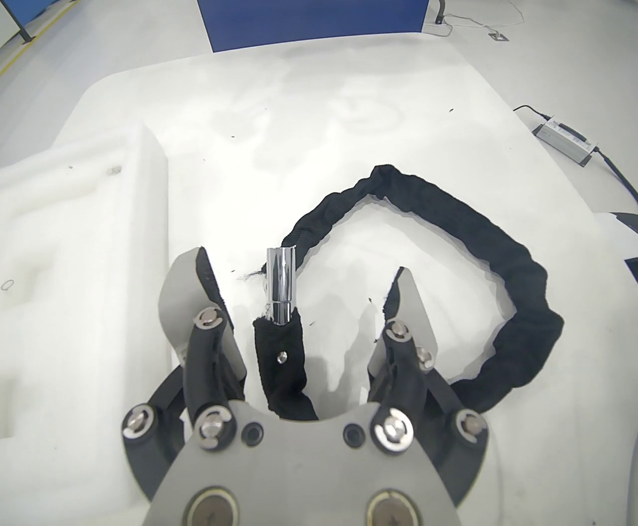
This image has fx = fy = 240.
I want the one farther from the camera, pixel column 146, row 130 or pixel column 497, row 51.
pixel column 497, row 51
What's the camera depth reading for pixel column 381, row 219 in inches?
8.2
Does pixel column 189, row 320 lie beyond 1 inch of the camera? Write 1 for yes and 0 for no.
1
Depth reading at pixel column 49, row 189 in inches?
8.2
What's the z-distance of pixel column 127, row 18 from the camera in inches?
84.5
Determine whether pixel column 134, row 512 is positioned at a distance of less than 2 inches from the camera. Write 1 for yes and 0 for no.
0
